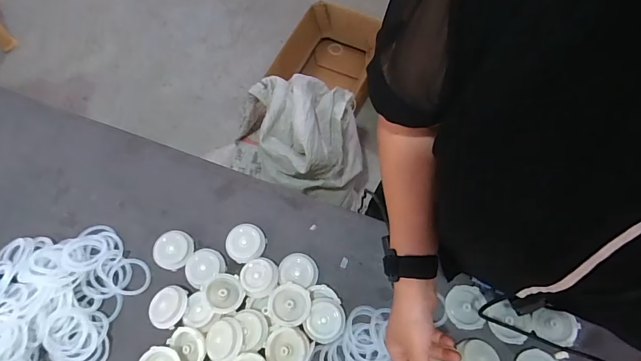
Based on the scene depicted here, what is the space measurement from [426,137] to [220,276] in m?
0.355

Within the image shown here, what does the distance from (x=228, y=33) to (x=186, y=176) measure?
1350 millimetres

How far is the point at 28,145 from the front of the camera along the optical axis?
0.698 metres

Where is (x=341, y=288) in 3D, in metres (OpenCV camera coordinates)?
(0.031, 0.161, 0.579)

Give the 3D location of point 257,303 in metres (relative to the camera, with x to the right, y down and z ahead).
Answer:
(-0.091, 0.180, 0.567)

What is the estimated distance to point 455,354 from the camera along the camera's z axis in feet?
1.441

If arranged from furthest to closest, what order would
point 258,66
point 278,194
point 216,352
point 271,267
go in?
1. point 258,66
2. point 278,194
3. point 271,267
4. point 216,352

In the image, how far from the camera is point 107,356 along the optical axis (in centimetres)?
55.2

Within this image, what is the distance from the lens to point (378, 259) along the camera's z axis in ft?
1.975

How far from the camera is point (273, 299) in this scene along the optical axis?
544mm

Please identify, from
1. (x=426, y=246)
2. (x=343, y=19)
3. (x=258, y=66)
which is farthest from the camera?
(x=258, y=66)

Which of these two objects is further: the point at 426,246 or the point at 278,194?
the point at 278,194

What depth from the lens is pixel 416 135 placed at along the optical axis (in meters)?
0.399

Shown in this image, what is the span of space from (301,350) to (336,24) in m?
1.361

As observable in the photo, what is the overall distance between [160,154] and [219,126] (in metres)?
0.869

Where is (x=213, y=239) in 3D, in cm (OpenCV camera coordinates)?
(-16.9, 9.2, 61.2)

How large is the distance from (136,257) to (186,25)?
4.663 ft

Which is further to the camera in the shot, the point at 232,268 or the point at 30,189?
the point at 30,189

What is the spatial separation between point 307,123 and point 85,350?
0.534 m

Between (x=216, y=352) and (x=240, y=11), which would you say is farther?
(x=240, y=11)

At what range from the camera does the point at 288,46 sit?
1595 millimetres

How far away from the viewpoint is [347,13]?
1531 mm

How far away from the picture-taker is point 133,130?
1559mm
